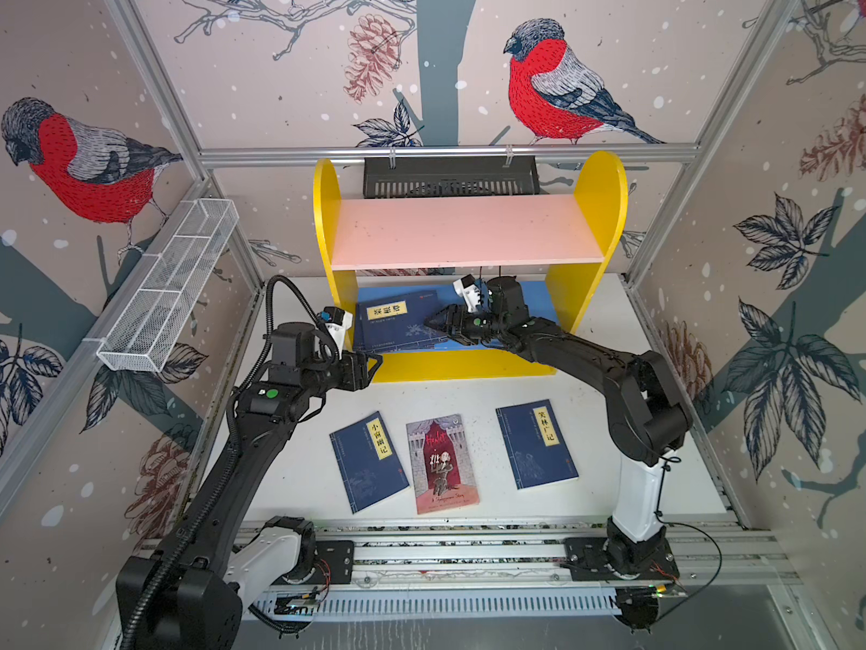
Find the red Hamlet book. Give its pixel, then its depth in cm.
(443, 478), 83.9 cm
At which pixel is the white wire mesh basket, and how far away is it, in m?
(141, 339), 0.705 m
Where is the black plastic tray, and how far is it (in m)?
(398, 181), 0.955 m
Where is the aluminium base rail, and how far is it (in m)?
(407, 557), 0.761 m
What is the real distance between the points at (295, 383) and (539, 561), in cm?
58.0
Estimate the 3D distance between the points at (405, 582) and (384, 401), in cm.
37.4
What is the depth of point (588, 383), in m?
0.597
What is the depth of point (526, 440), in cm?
89.1
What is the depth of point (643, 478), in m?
0.563
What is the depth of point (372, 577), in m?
0.731
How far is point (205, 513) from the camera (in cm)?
42.4
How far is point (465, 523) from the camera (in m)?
0.807
